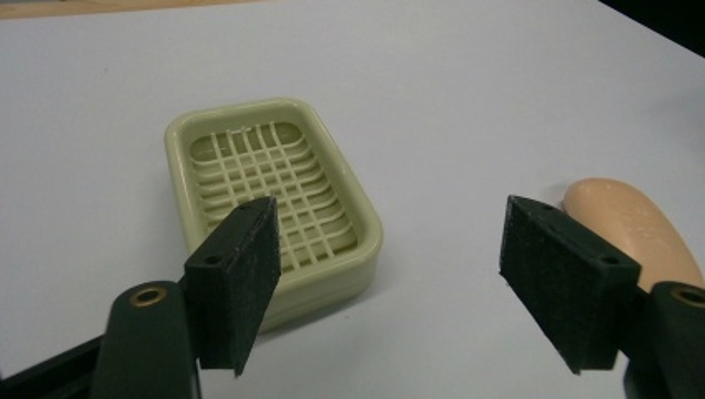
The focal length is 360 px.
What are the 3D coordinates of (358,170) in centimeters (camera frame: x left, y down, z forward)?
(-0.4, -1.9, 23.3)

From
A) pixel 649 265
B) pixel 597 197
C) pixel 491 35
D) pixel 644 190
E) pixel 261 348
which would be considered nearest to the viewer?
pixel 261 348

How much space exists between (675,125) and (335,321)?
351 mm

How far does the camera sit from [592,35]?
16.29 inches

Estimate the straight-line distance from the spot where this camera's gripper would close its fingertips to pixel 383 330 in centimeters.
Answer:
7.9

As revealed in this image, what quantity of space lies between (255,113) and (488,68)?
0.759ft

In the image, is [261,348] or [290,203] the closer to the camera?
[261,348]

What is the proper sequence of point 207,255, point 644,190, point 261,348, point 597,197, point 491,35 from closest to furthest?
point 207,255, point 261,348, point 597,197, point 644,190, point 491,35

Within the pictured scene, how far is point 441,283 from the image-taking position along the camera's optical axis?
7.47 inches

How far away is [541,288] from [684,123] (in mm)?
355

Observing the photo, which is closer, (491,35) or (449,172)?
(449,172)

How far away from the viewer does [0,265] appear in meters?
0.17

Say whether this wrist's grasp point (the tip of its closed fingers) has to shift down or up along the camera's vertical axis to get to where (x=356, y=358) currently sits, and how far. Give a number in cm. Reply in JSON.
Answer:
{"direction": "down", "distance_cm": 6.3}

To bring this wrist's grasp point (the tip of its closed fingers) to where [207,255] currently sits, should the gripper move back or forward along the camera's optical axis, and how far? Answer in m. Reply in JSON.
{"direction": "back", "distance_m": 0.042}

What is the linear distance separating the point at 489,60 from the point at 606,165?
14.4cm

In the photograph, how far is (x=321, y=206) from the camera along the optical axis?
18.8 centimetres

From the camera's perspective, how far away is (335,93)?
0.916ft

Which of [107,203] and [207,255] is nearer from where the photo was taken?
[207,255]

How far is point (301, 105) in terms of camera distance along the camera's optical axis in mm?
215

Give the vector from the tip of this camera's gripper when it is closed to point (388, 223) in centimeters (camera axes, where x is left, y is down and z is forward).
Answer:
(-1.1, 0.6, 9.6)

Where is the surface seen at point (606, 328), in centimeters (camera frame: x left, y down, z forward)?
(-4.9, 2.5, 6.9)

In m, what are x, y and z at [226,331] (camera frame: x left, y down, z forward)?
(0.024, 0.025, 0.069)

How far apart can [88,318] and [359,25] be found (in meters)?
0.32

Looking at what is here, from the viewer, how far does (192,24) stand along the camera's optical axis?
12.49 inches

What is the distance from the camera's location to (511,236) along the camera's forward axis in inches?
3.78

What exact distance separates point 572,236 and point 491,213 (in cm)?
15.2

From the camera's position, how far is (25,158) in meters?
0.20
